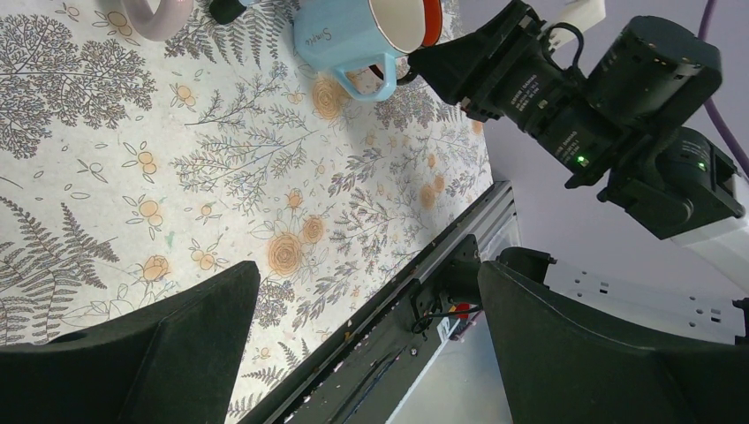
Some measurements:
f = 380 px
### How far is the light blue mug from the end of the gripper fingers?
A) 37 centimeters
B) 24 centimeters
B

